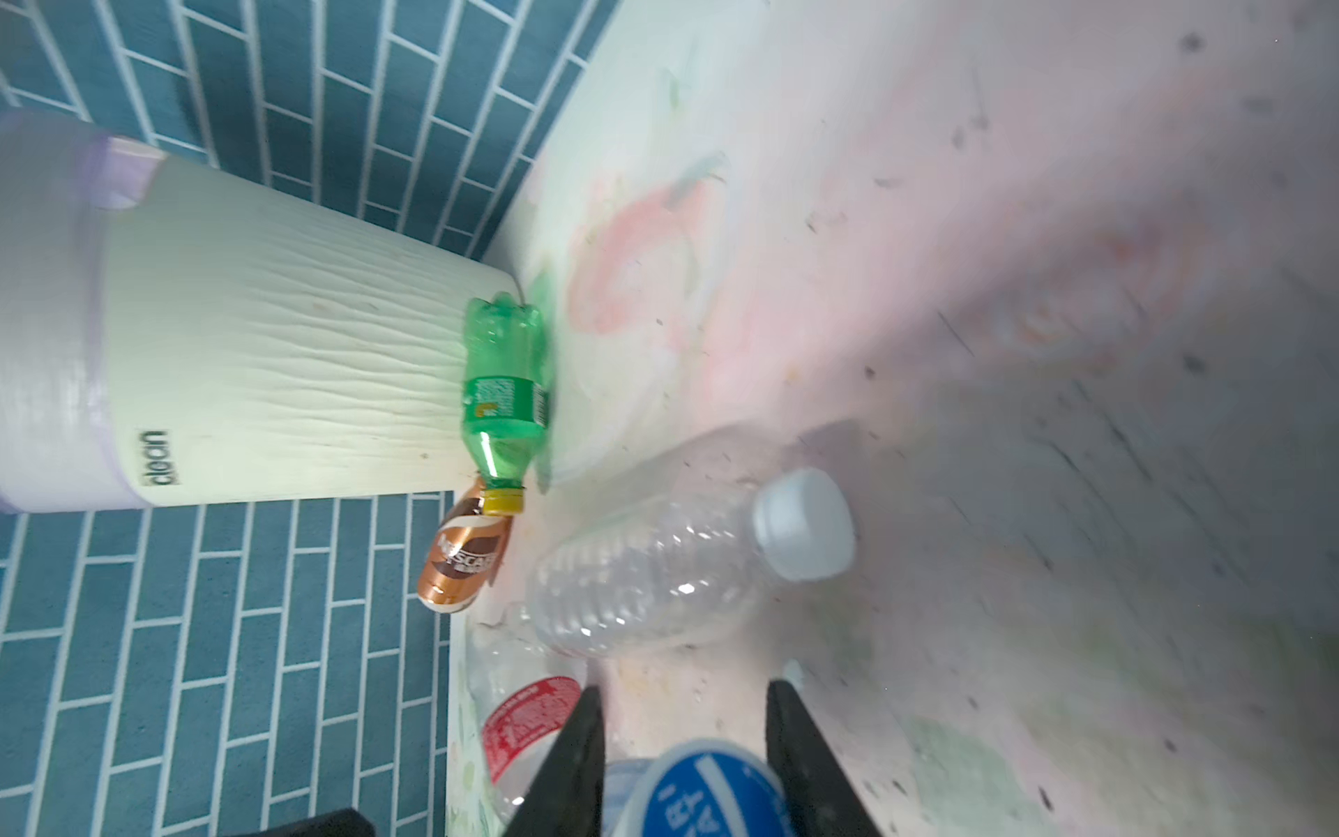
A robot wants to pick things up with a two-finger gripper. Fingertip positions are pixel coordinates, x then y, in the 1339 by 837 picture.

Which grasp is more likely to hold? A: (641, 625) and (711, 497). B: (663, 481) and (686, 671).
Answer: B

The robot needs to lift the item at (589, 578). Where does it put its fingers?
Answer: [[657, 479], [692, 665]]

